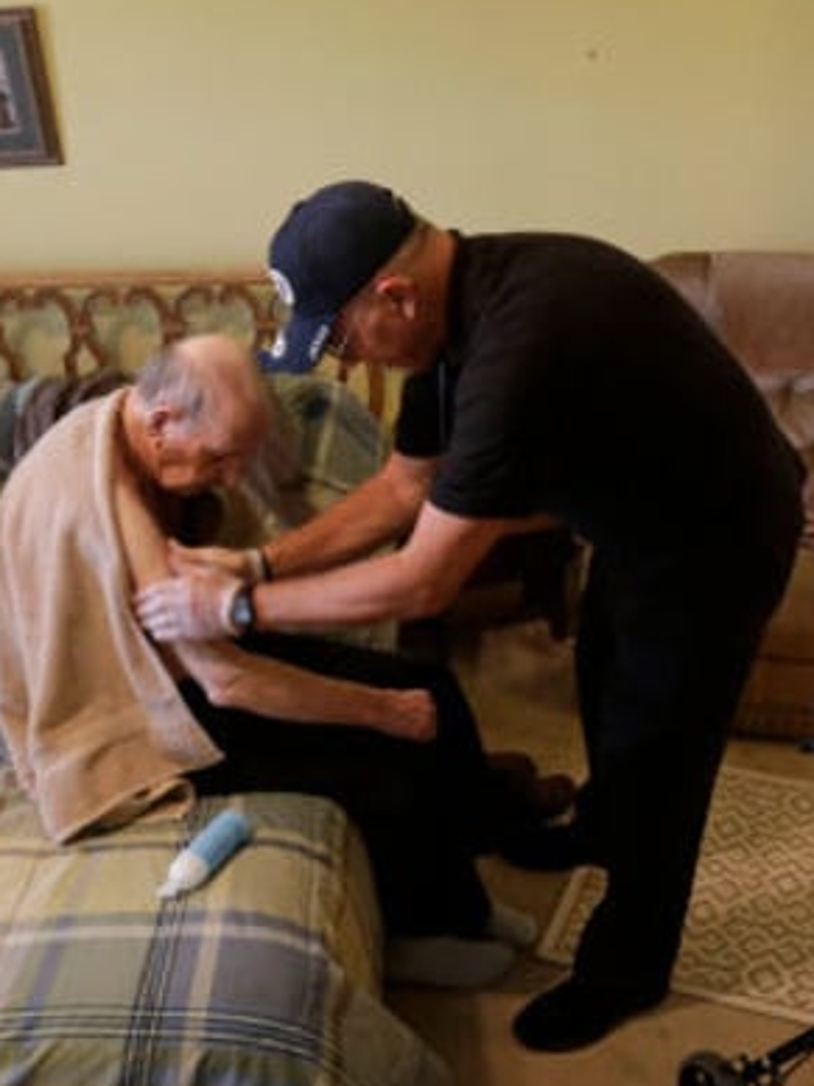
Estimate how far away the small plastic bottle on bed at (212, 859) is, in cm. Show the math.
Edges: (245, 812), (162, 900)
Real size ~ 16.6 cm
Size in pixels = sqrt((245 - 162)**2 + (900 - 812)**2) = 121 px
Focal length ~ 1150 px
Distance from the camera = focal length * real size / size in pixels = 1150 * 16.6 / 121 = 157.8 cm
